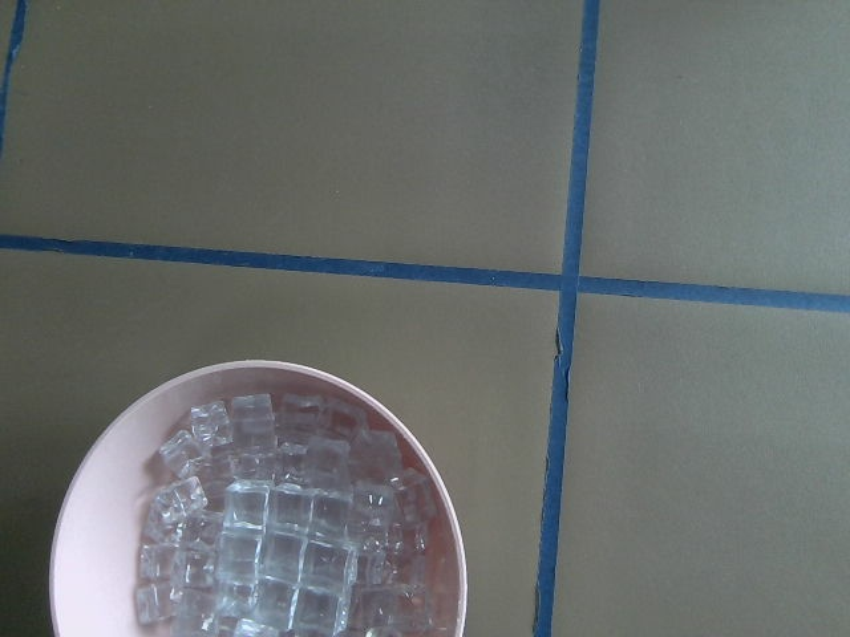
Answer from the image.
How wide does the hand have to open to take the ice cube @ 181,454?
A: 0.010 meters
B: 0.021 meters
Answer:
B
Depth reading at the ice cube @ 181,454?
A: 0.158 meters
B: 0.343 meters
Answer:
B
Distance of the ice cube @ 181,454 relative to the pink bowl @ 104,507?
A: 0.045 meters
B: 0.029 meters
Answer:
A
